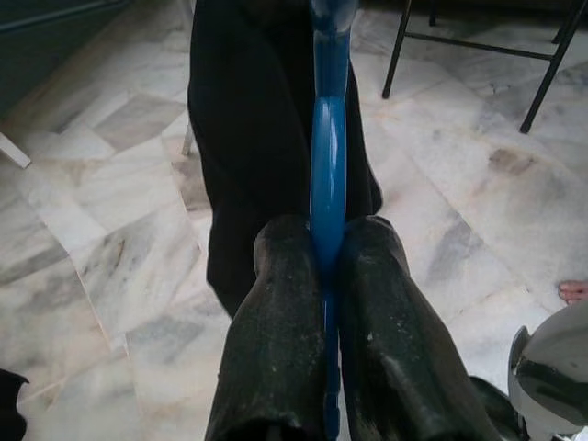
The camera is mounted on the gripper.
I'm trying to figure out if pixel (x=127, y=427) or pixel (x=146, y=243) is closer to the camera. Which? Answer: pixel (x=127, y=427)
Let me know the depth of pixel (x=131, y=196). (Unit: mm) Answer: about 1105 mm
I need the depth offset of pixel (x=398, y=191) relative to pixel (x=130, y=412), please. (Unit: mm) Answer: about 198 mm
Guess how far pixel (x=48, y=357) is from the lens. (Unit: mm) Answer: about 875 mm
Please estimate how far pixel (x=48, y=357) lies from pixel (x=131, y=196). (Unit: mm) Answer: about 473 mm
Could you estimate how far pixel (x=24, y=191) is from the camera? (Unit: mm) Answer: about 1179 mm
